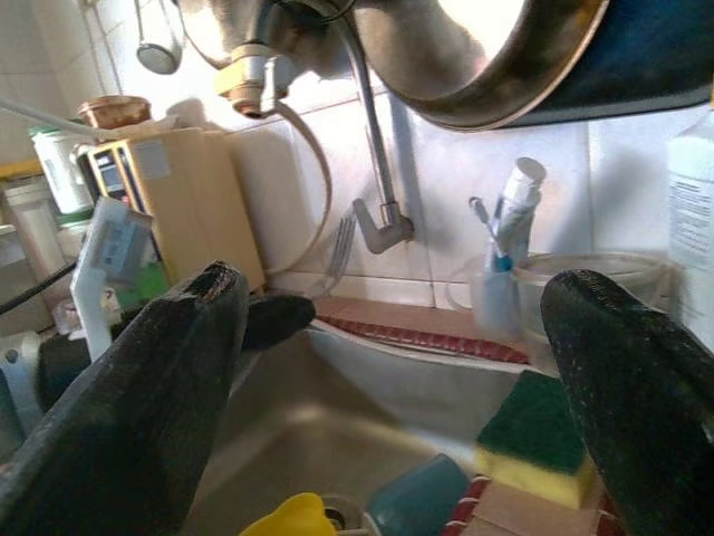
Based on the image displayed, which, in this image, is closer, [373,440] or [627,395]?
[627,395]

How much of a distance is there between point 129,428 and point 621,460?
0.242ft

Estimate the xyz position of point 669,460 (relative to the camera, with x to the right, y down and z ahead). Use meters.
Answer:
(0.044, 0.028, 0.062)

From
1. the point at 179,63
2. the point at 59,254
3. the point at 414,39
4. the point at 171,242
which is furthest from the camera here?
the point at 59,254

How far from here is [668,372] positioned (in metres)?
0.06

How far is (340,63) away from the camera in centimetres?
53.2

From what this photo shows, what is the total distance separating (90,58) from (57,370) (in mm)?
904

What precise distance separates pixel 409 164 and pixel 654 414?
484mm

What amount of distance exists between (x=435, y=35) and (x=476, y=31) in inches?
1.68

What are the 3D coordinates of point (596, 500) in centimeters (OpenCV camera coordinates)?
(14.4, 14.3, 26.5)

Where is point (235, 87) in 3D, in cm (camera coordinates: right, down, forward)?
(-9.9, -14.3, 37.0)

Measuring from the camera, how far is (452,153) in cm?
49.0

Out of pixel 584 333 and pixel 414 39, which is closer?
pixel 584 333

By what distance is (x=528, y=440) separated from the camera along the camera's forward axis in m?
0.29

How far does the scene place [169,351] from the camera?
6.4 centimetres

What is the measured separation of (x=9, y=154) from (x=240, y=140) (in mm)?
562

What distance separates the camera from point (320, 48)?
53.4 centimetres

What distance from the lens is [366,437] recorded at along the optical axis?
1.918 ft

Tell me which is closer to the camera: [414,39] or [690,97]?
[690,97]

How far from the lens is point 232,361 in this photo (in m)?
0.09

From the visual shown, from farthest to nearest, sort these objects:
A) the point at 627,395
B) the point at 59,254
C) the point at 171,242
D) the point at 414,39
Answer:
the point at 59,254 → the point at 171,242 → the point at 414,39 → the point at 627,395

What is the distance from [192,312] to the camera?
71 millimetres

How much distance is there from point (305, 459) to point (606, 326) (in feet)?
1.92
